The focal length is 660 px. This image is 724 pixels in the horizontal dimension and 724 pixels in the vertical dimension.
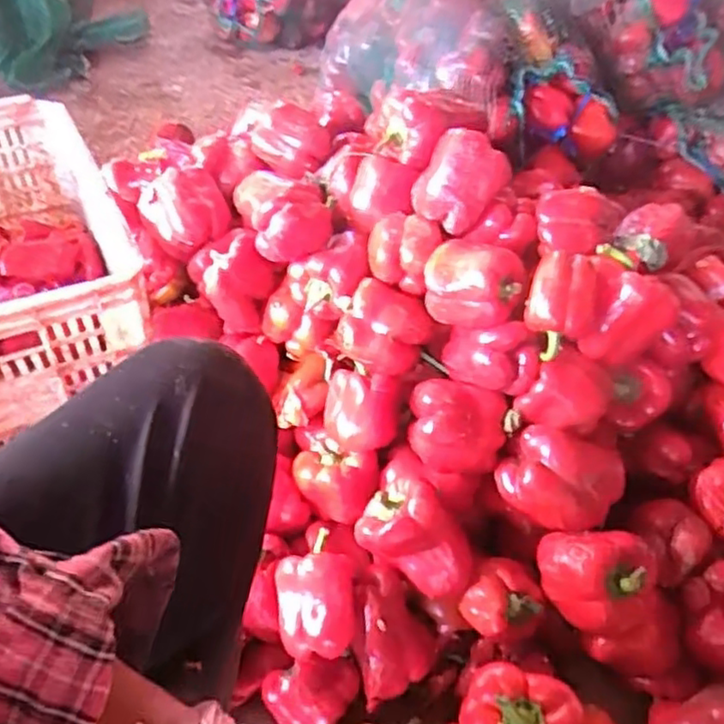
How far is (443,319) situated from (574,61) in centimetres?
64.8

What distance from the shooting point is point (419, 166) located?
765mm

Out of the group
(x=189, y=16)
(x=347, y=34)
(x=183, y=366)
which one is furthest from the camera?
(x=189, y=16)

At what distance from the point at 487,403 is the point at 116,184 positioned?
22.73 inches

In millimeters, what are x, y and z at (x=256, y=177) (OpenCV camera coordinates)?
(-135, -235, 839)

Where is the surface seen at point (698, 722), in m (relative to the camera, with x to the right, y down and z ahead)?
(0.311, 0.333, 0.610)

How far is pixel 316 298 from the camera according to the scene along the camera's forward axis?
0.776 metres

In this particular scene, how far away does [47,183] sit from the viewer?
3.479 ft

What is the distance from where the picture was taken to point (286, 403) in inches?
31.66

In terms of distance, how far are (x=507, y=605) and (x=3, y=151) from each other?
987mm

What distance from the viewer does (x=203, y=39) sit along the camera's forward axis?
2.010 metres

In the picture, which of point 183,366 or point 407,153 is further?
point 407,153

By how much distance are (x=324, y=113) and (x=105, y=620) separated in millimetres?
970

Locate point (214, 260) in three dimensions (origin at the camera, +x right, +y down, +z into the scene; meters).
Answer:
(-0.175, -0.121, 0.783)

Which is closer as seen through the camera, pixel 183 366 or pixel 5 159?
pixel 183 366

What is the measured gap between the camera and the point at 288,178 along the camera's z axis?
0.869m

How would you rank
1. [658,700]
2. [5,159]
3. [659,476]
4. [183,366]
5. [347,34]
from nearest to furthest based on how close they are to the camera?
[183,366], [658,700], [659,476], [5,159], [347,34]

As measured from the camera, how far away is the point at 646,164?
132.4cm

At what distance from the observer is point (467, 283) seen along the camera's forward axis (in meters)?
0.684

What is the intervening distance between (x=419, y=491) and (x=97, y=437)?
0.353 meters

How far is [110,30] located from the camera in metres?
2.042

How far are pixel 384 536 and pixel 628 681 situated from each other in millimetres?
303

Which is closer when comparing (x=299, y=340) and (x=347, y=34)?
(x=299, y=340)
